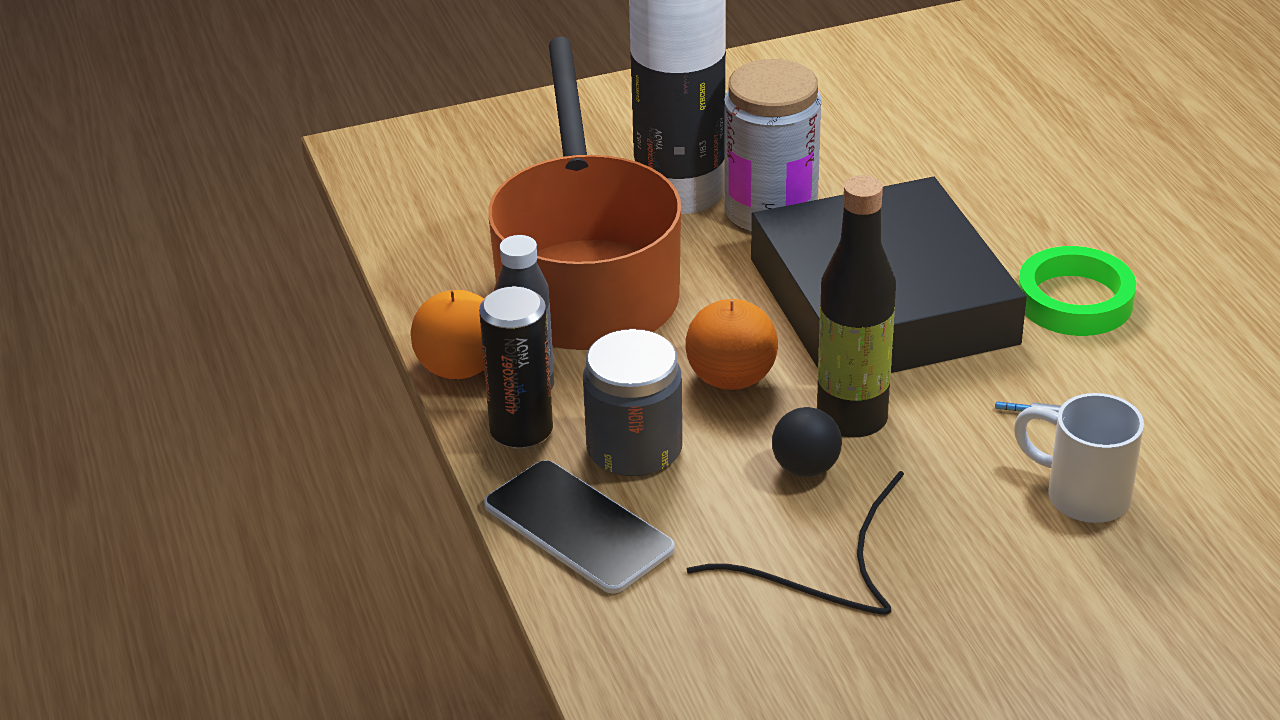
What distance separates the can near (516, 367) from the camera? Measure in cm. Roughly is fine. -> Approximately 174 centimetres.
Work out how far the mug near (1089, 454) is from the camera's viewpoint. Measure in cm. Roughly is fine. -> Roughly 167 centimetres from the viewpoint.
What's the depth to the bottle near (857, 317)? Measure in cm. Roughly is fine. -> Estimated at 172 centimetres.
Of the point at (659, 626) and the point at (817, 67), which has the smaller depth? -> I'd say the point at (659, 626).
